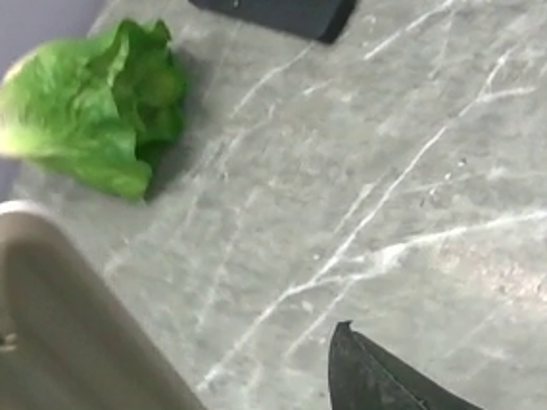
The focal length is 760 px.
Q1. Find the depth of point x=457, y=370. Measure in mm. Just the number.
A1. 368

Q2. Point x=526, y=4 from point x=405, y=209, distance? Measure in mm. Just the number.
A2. 124

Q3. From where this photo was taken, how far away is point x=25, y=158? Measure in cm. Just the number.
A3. 55.4

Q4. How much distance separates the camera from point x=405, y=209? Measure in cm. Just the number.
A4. 41.8

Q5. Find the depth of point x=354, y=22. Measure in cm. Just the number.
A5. 49.0

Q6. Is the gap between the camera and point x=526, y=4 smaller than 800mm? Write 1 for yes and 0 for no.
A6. 1

